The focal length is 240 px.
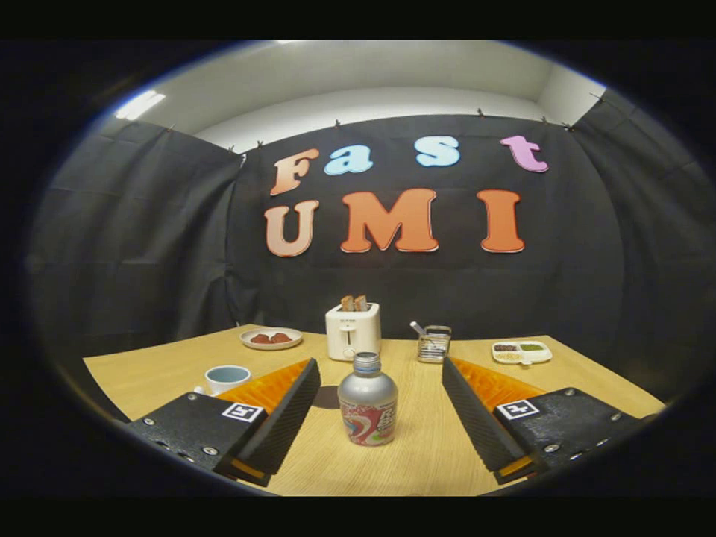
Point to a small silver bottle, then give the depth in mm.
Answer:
(367, 407), 244 mm

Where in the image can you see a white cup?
(226,378)

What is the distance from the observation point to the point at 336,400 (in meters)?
0.399

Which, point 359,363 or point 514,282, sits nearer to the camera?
point 359,363

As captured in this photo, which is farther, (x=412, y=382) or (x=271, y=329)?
(x=271, y=329)

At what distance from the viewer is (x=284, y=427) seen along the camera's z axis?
7.9cm

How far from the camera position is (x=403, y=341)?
0.763 metres

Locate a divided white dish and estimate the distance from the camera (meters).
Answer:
(521, 352), 0.524 meters

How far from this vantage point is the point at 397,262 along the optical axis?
88.3cm

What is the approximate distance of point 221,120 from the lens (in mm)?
1611

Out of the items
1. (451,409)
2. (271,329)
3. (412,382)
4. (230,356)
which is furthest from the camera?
(271,329)

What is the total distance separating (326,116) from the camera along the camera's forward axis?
1253mm

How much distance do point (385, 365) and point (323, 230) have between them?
2.138 feet

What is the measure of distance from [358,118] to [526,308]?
54.41 inches

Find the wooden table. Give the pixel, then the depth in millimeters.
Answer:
[426,456], 225 millimeters

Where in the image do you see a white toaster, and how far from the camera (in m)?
(352, 331), 0.574 m

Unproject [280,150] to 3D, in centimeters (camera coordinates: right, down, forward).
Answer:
(-40.5, -69.7, 107.4)

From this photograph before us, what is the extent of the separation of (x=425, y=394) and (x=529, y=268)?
0.650 metres

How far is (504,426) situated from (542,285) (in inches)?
35.24

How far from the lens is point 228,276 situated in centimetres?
109.4

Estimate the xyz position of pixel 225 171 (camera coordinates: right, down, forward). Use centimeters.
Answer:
(-73.7, -61.9, 110.4)

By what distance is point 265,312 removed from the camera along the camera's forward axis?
107.9cm

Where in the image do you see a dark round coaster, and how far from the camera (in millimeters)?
(326, 397), 410 millimeters
